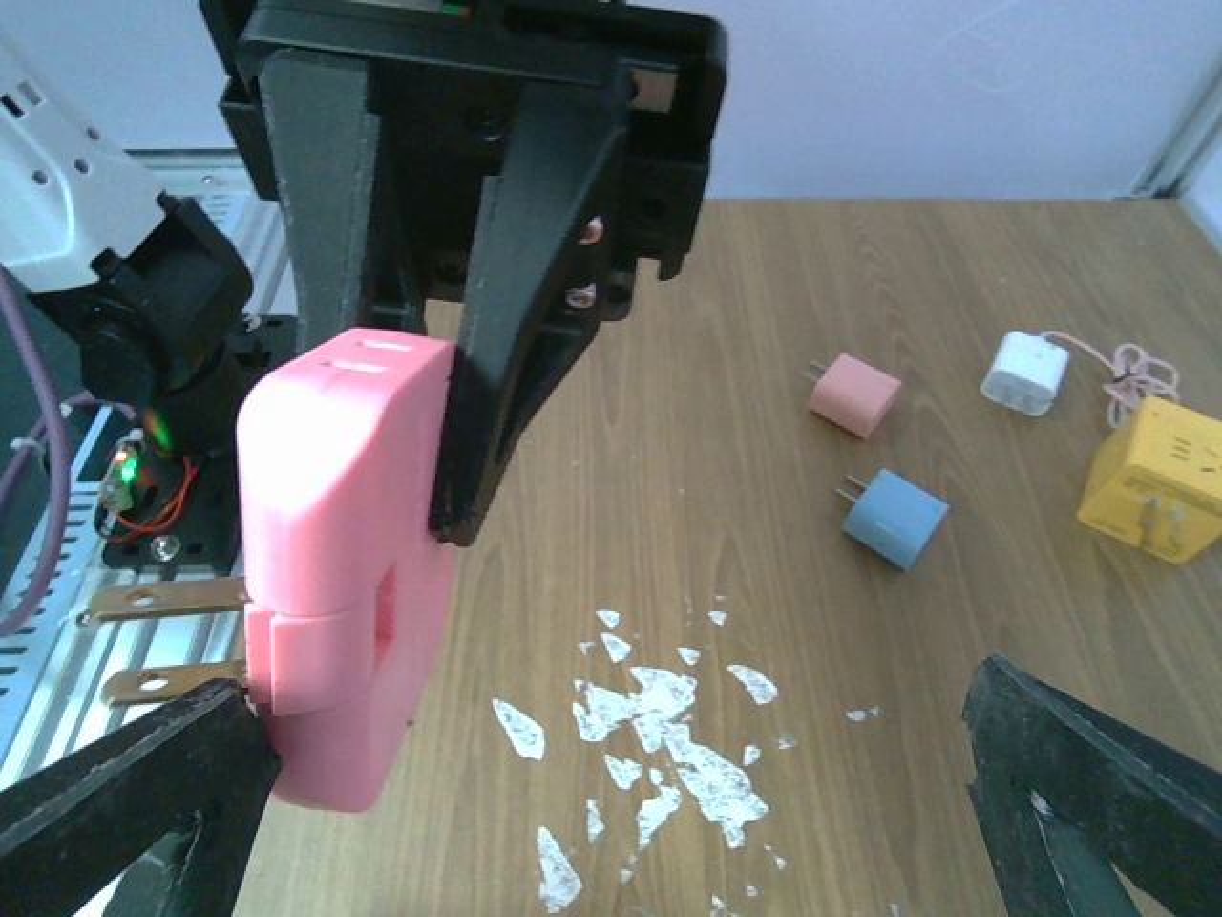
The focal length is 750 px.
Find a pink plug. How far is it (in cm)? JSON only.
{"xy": [854, 392], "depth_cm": 46.4}
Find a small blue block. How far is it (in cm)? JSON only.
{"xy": [892, 520], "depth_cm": 40.8}
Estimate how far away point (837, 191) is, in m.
0.687
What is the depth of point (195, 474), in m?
0.437
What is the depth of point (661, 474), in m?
0.458
